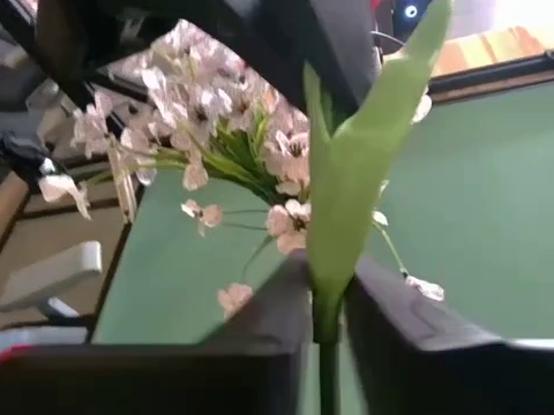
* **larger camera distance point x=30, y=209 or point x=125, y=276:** point x=30, y=209
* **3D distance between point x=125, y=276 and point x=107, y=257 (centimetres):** 7.3
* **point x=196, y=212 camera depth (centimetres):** 30.4
